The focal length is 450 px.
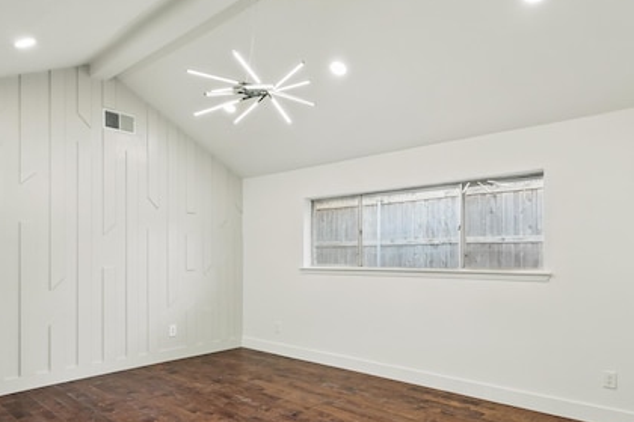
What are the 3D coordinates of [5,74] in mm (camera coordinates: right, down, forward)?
(-2803, -1215, 4053)

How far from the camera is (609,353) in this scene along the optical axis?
11.3 ft

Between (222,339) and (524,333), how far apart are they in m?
3.78

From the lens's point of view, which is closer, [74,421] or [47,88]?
[74,421]

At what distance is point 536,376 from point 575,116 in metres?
2.12

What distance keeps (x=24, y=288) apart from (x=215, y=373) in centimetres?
209

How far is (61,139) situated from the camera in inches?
180

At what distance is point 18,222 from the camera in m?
4.21

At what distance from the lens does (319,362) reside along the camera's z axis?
530 centimetres

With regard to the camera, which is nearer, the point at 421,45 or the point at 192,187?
the point at 421,45

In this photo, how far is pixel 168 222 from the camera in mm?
5458

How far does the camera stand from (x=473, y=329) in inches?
163

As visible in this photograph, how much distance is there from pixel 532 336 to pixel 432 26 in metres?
2.60

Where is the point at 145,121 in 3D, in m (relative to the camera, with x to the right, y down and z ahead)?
(-2.03, -1.04, 5.35)

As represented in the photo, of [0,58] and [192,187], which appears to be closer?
[0,58]

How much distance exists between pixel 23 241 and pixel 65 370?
136 centimetres

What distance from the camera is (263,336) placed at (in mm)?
5986

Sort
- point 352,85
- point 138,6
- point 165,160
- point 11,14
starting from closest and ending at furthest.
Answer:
point 11,14
point 138,6
point 352,85
point 165,160

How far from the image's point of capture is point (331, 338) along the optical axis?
526 centimetres

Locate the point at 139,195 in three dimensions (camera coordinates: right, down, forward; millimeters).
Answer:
(-2066, -172, 5192)

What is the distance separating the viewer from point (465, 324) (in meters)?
4.19

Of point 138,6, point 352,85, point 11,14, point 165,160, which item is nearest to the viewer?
point 11,14

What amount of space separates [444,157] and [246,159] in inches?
102
